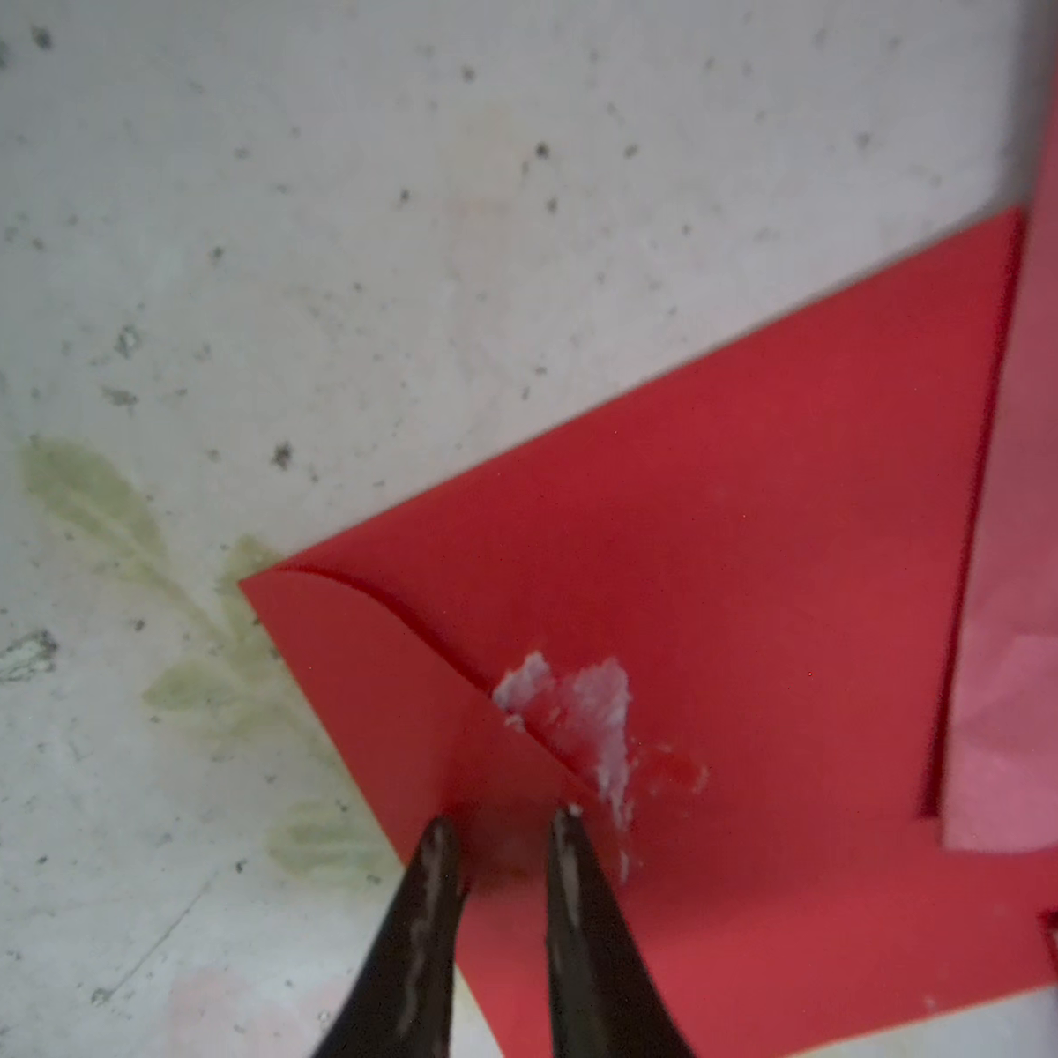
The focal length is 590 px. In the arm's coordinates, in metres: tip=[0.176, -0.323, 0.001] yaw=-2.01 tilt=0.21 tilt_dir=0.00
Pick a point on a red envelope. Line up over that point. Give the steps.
Red envelope: at (719, 512)
Going straight down, the gripper lands at: (501, 850)
Error right in the picture ≈ 0.029 m
Error up in the picture ≈ 0.054 m
Picture right, in the arm's axes = (cos(yaw), sin(yaw)) = (cos(-2.01), sin(-2.01)) = (-0.425, -0.905)
Picture up, in the arm's axes = (-sin(yaw), cos(yaw)) = (0.905, -0.425)
Move = error right × picture right + error up × picture up = 0.029 × (-0.425, -0.905) + 0.054 × (0.905, -0.425) = (0.037, -0.049) m
Target = tip + move = (0.176, -0.323) + (0.037, -0.049) = (0.213, -0.372) m
Distance to move = √(0.037² + (-0.049)²) = 0.061 m
Lined up before moving (within 0.02 m)? 0.061 ≥ 0.02, so no
